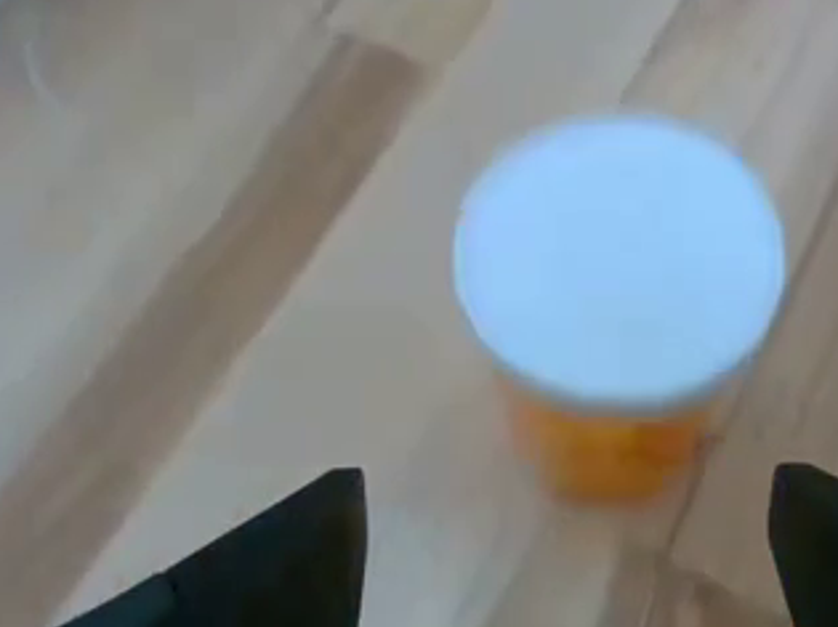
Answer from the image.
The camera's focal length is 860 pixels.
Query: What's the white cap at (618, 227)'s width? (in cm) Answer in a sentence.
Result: Measured across, the white cap at (618, 227) comes to 5 centimeters.
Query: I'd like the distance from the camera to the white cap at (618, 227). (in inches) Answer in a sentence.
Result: The distance between the lens and the white cap at (618, 227) is 5 inches.
